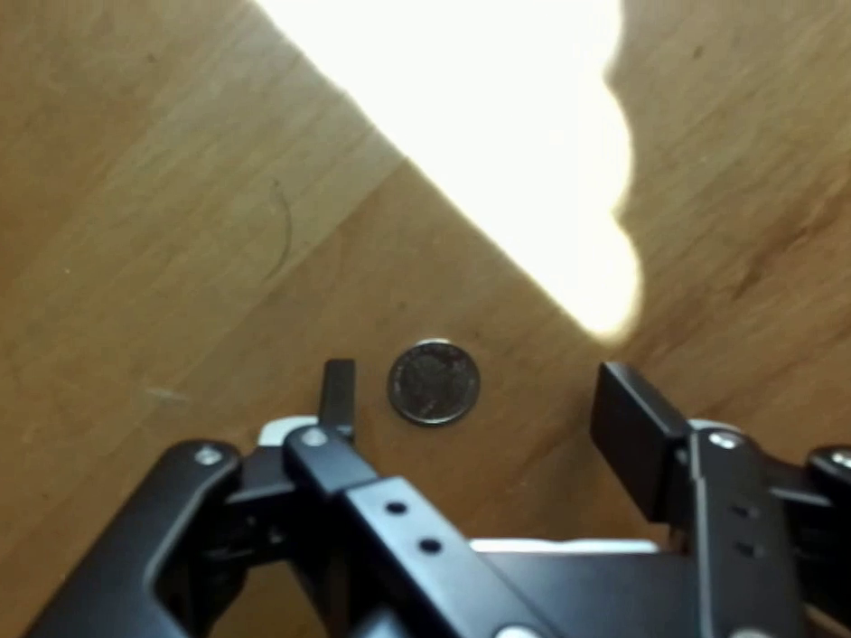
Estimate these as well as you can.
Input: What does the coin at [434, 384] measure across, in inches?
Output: 1.0 inches
